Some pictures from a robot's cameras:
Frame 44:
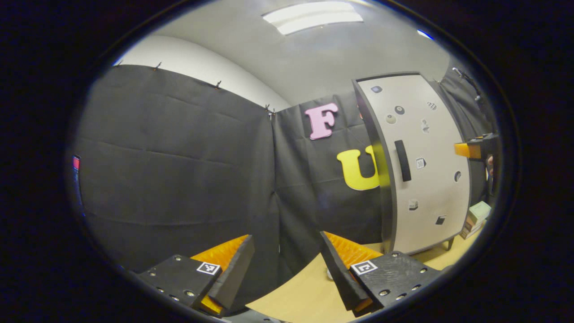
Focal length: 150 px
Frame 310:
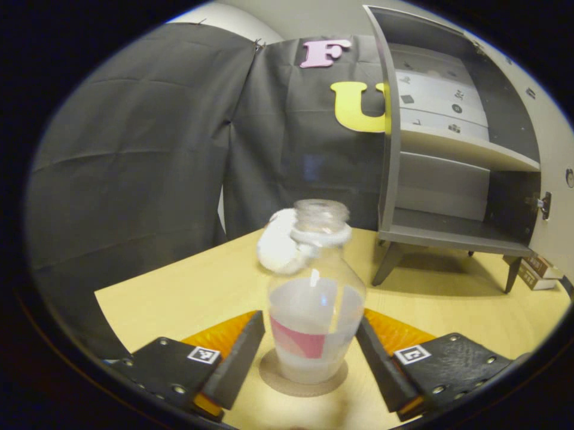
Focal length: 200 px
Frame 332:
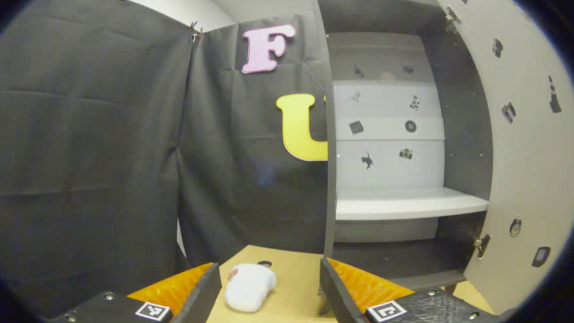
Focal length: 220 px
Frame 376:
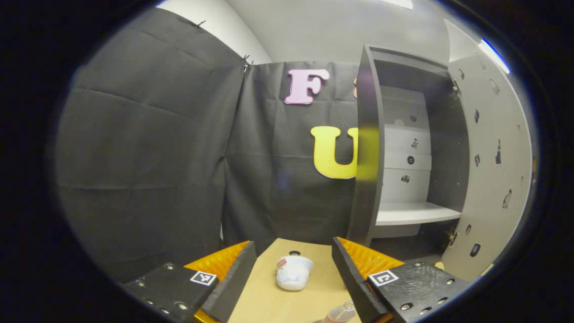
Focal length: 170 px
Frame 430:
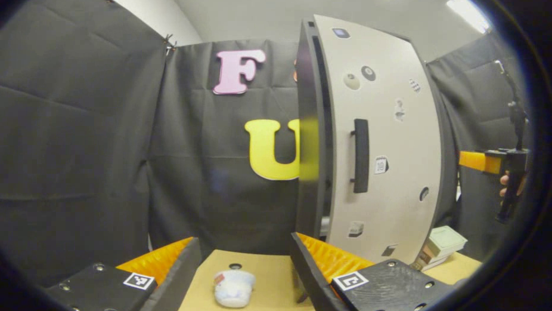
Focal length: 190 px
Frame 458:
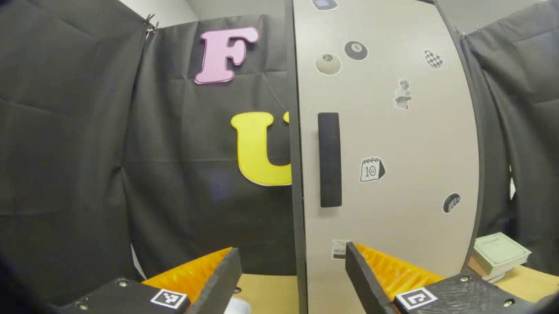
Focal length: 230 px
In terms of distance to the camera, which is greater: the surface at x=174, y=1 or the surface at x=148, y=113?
the surface at x=174, y=1

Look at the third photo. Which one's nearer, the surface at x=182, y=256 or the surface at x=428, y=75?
the surface at x=428, y=75

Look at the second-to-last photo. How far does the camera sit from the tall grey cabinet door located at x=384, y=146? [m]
0.38 m

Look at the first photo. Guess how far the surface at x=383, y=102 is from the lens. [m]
0.43 m

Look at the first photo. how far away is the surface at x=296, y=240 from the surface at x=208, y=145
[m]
1.01 m

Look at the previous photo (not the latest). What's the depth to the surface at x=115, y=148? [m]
0.63 m

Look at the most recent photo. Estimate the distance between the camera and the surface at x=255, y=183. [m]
0.88 m

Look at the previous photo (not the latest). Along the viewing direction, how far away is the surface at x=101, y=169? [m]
0.54 m

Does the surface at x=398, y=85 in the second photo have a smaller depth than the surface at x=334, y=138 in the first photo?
yes

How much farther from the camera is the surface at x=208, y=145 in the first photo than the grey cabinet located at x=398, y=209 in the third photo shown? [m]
0.40 m

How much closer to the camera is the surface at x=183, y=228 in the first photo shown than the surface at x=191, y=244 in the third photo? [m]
0.50 m

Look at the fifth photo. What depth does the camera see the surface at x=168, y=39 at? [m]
1.00 m

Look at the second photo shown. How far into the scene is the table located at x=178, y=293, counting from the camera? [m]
0.32 m

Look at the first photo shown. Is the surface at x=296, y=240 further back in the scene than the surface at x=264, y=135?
no

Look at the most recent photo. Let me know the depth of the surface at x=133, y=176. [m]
0.86 m

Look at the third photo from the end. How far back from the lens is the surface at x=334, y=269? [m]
0.57 m

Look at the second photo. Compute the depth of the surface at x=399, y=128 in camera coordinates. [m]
0.24 m

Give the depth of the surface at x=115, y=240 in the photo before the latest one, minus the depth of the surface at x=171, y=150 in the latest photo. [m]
-0.34 m

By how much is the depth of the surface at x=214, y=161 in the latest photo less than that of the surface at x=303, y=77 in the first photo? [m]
1.32 m

